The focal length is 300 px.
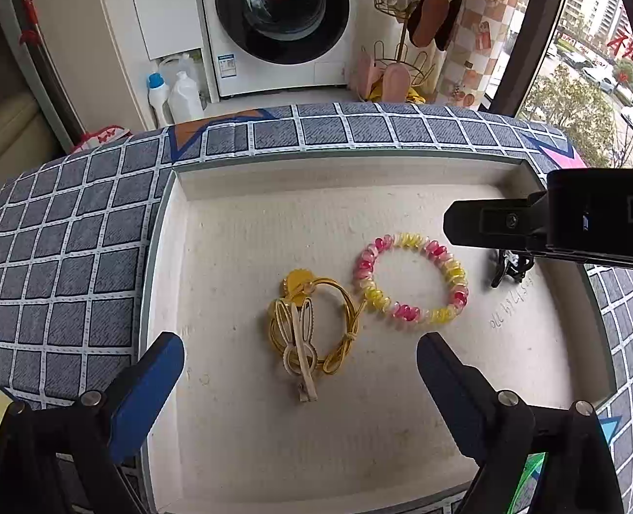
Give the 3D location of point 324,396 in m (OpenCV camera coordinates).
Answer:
(0.005, 0.075, 0.151)

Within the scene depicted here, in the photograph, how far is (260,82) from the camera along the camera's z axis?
1.130 meters

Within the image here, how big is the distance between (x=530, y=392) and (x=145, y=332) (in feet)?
0.780

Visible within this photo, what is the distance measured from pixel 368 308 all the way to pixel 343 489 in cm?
10.7

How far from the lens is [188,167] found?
0.188m

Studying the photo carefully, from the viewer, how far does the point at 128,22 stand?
2.163 feet

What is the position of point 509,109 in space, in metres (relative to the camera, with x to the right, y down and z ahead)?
(0.748, -0.555, 0.889)

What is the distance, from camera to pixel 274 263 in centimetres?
19.0

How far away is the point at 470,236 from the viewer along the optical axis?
111 millimetres

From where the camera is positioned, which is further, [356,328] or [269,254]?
[269,254]

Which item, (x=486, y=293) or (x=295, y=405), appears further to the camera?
(x=486, y=293)

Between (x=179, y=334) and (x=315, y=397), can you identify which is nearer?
(x=315, y=397)

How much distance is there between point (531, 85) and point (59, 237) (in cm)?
133.4

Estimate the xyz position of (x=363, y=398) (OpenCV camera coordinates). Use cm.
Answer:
(2.6, 7.7, 15.1)

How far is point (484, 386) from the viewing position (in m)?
0.075

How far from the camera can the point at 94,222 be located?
20.3cm

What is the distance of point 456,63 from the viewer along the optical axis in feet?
2.424

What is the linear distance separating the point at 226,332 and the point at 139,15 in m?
1.264

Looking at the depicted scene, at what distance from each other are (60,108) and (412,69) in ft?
4.703

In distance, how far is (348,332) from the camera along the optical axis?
0.161m

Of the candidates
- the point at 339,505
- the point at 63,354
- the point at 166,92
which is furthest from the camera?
the point at 166,92

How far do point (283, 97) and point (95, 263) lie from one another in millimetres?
1244

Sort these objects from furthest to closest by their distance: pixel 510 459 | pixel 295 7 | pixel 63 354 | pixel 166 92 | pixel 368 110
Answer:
pixel 166 92, pixel 295 7, pixel 368 110, pixel 63 354, pixel 510 459
